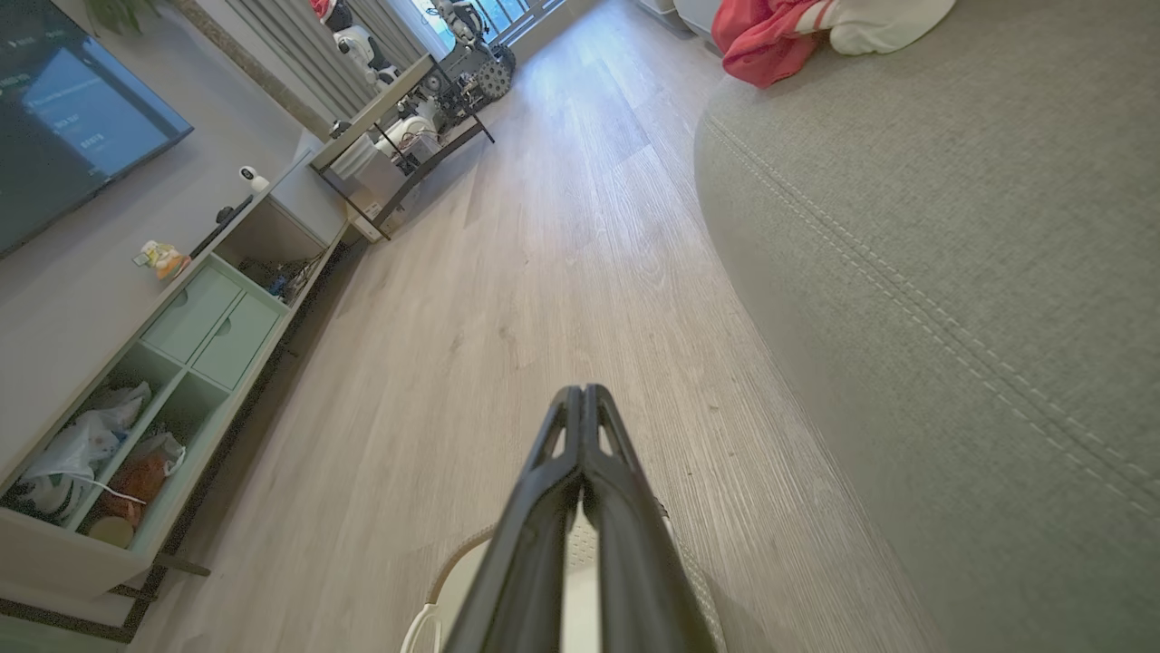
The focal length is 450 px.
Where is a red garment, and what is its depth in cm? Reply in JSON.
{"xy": [767, 51], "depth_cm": 30.8}
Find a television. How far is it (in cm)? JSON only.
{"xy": [86, 121], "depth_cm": 170.5}
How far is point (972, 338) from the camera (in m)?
0.164
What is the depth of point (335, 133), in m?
2.272
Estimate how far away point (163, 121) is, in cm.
198.9
